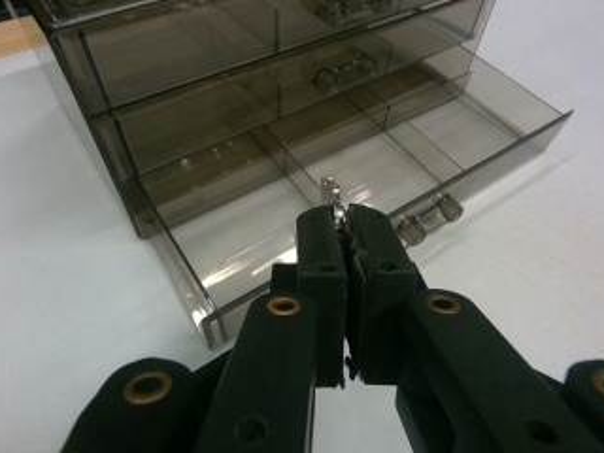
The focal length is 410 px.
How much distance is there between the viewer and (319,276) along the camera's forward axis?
7.8 cm

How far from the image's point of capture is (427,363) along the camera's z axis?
6.4 centimetres

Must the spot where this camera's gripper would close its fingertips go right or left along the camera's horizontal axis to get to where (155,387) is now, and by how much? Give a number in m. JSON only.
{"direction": "left", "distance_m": 0.031}

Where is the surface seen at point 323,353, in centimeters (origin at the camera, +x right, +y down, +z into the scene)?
(0.4, 2.4, 7.8)

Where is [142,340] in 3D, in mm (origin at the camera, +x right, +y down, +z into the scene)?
(-66, 47, 168)

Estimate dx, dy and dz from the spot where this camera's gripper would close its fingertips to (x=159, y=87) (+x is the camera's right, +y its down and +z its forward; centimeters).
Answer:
(-6.2, -5.9, 3.8)

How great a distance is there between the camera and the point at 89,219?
0.204 metres

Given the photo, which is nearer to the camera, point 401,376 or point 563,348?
point 401,376

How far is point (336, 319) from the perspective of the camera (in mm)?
79

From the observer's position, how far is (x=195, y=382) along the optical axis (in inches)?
2.38

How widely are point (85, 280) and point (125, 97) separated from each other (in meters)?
0.087

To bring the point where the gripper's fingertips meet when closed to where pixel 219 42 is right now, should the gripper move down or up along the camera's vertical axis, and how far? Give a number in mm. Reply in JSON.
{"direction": "up", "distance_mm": 77}

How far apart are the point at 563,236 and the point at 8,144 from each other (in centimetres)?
31.0

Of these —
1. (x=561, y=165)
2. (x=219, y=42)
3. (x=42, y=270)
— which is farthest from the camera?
(x=561, y=165)

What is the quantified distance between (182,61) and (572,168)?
22.6 cm

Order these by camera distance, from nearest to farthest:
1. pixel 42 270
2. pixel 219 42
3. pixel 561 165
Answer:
pixel 219 42 < pixel 42 270 < pixel 561 165

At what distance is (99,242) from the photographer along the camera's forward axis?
19.7 centimetres

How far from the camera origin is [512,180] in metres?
0.234

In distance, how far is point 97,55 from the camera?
13.1 cm

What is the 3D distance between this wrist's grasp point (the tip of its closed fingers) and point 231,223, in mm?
102

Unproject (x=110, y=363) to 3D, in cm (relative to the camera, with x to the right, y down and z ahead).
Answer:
(-7.6, 5.5, 16.2)

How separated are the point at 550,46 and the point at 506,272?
23.7 centimetres

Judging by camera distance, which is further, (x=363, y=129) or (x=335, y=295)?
(x=363, y=129)

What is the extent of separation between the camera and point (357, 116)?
0.257 metres

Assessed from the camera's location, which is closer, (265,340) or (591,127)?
(265,340)

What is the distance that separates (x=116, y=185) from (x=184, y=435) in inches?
5.29
